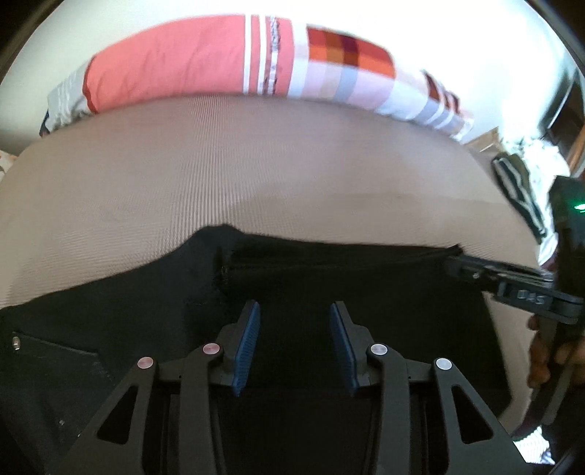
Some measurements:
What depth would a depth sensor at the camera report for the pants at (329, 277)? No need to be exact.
151mm
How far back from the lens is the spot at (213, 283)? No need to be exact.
125mm
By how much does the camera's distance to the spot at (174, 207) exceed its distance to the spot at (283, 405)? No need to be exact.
65mm
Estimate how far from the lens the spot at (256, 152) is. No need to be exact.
231mm
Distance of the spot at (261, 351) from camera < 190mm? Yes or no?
yes
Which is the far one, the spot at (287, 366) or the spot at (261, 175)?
the spot at (261, 175)
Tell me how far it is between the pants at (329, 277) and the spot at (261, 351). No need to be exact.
66mm
